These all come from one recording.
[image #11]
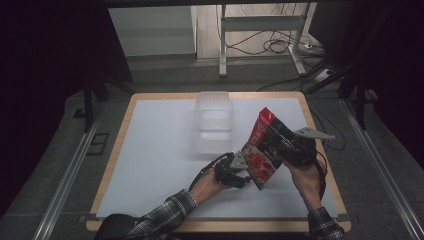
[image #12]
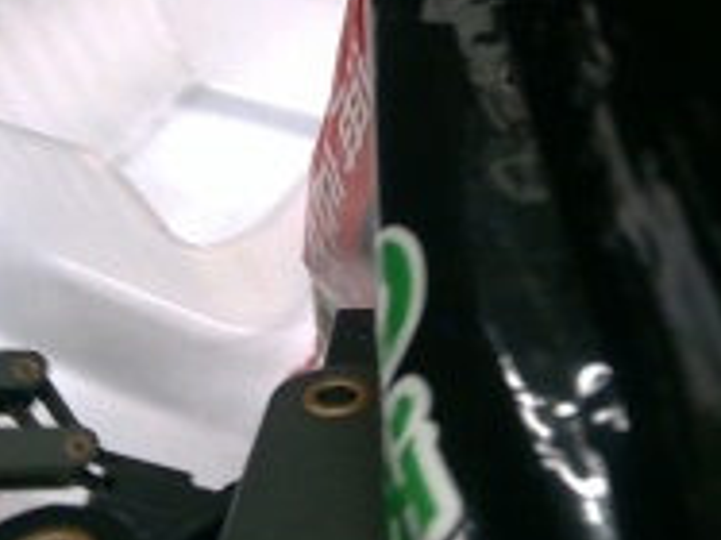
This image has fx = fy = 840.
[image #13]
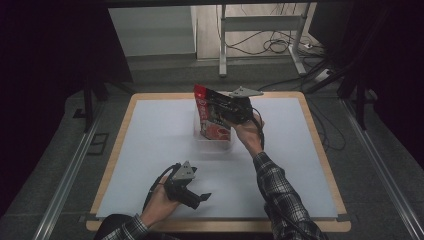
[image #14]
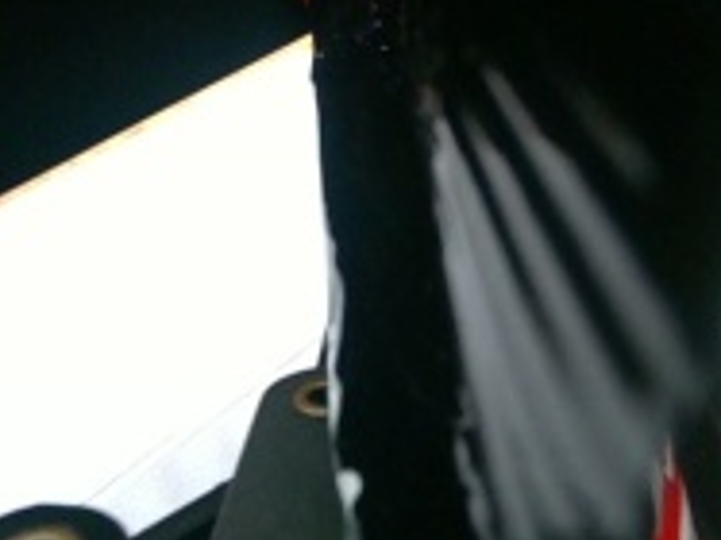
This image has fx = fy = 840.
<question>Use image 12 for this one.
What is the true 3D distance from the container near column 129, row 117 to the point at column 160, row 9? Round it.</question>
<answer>about 0.05 metres</answer>
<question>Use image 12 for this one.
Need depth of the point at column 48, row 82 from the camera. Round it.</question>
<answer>about 0.34 metres</answer>
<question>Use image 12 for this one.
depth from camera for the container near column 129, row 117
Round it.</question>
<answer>about 0.37 metres</answer>
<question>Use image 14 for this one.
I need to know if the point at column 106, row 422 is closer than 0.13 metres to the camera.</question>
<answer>no</answer>
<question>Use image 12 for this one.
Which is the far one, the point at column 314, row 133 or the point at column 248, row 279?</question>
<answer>the point at column 314, row 133</answer>
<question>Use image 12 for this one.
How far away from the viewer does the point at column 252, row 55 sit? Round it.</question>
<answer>about 0.36 metres</answer>
